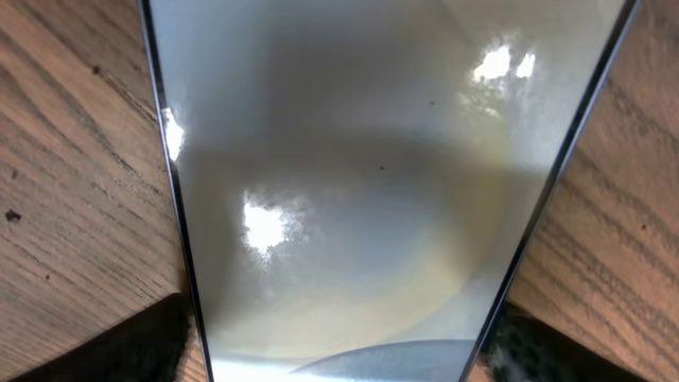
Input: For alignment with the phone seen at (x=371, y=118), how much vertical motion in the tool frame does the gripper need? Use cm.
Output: The phone seen at (x=371, y=118) is 5.5 cm up.
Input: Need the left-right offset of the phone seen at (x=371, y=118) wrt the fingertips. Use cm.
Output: Something like 0.7 cm right.
